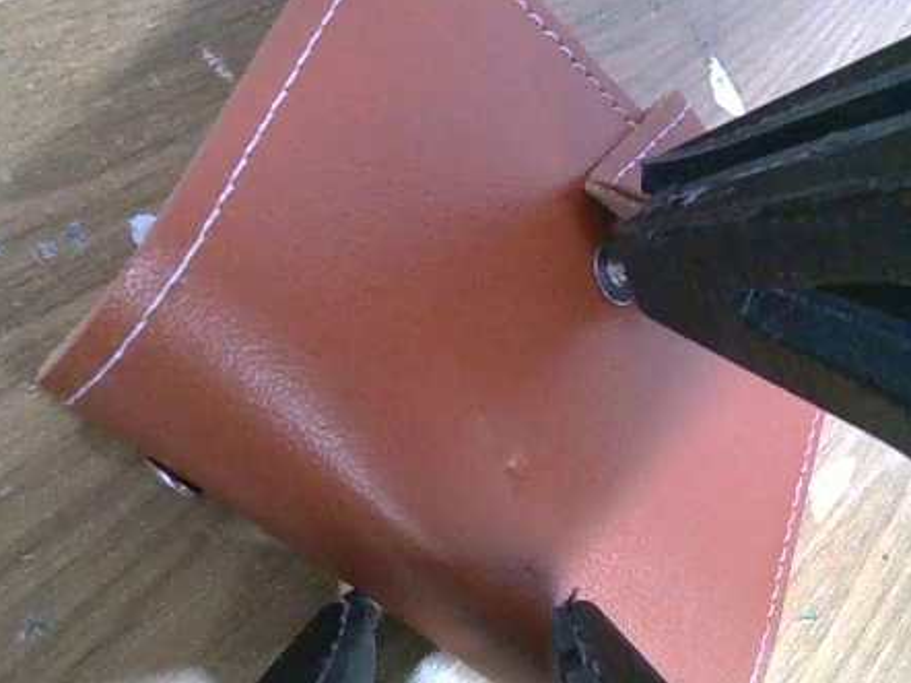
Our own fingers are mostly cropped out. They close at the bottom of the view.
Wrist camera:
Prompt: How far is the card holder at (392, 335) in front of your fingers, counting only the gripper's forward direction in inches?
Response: About 0.3 inches

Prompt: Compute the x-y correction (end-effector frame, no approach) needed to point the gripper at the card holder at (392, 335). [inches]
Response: Left: 0.3 inches and up: 1.5 inches

